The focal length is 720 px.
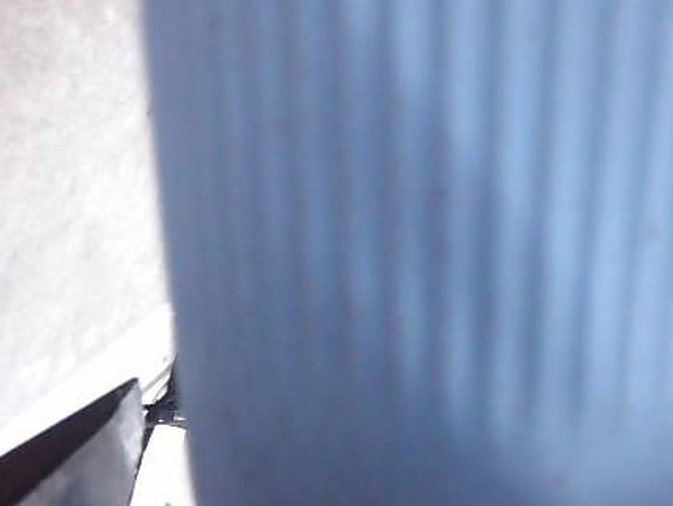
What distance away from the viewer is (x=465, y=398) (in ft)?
0.237

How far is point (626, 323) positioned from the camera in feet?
0.234

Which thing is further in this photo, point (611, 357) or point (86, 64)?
point (86, 64)

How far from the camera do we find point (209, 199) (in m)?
0.079

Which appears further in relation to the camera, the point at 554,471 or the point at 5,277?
the point at 5,277

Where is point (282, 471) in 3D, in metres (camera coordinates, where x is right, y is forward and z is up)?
(-0.006, 0.081, -0.024)

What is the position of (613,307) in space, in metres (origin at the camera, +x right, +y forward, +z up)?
(0.028, 0.070, -0.005)

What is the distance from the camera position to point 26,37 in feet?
0.698

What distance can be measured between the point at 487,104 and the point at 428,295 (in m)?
0.019

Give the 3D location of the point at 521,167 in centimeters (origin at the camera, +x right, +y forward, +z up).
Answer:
(1.7, 6.6, 0.8)

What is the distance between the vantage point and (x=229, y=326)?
0.081m

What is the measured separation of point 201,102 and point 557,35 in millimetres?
37

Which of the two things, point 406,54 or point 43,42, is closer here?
point 406,54

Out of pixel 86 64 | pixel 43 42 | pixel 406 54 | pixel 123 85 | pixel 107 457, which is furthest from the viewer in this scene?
pixel 123 85

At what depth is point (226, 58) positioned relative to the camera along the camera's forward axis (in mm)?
73

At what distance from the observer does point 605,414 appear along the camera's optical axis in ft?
0.242

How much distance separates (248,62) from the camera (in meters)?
0.071

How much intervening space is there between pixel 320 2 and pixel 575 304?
0.038m

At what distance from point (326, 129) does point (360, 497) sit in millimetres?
38

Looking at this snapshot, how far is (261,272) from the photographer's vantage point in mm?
76

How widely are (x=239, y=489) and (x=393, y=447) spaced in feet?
0.073

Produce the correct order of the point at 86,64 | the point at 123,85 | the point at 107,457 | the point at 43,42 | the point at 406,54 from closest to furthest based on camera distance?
the point at 406,54 < the point at 107,457 < the point at 43,42 < the point at 86,64 < the point at 123,85

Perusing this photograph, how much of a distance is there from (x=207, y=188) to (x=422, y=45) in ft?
0.093
